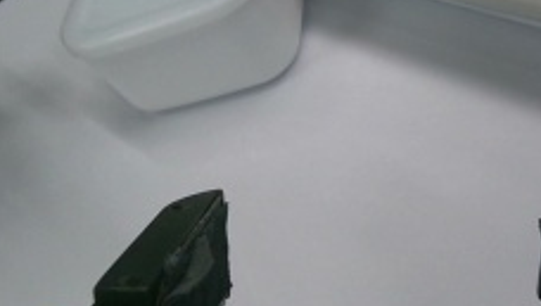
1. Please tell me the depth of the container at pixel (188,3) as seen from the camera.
0.264 m
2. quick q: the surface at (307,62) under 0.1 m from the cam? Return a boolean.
false
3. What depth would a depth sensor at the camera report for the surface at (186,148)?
0.305 m
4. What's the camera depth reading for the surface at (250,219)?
0.257 m
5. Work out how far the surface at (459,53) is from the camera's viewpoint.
0.257 m
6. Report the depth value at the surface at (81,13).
0.308 m
